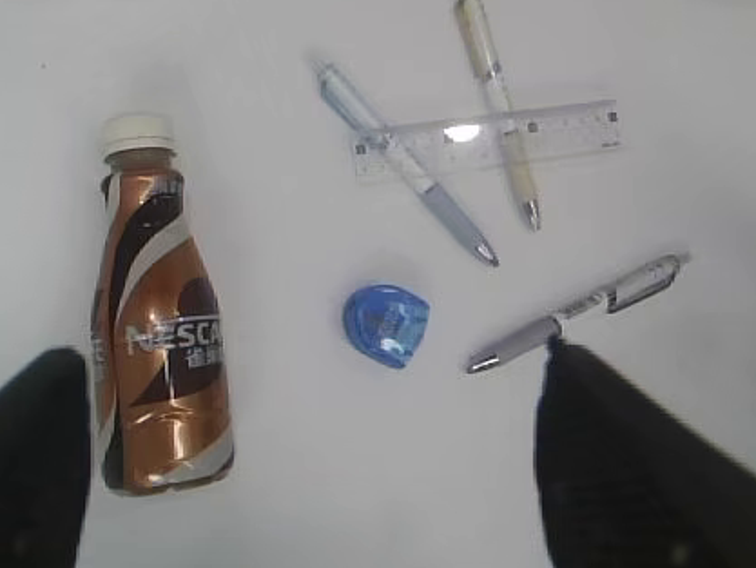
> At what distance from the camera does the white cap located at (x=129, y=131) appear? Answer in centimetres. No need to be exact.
That's 40 cm.
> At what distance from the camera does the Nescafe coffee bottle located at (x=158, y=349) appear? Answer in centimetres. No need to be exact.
That's 37 cm.
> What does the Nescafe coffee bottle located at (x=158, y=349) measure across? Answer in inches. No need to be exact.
Approximately 2 in.
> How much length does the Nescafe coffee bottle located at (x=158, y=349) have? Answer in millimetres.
around 160 mm
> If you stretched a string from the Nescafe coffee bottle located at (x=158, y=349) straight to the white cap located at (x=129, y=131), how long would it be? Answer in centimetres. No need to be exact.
They're about 10 cm apart.
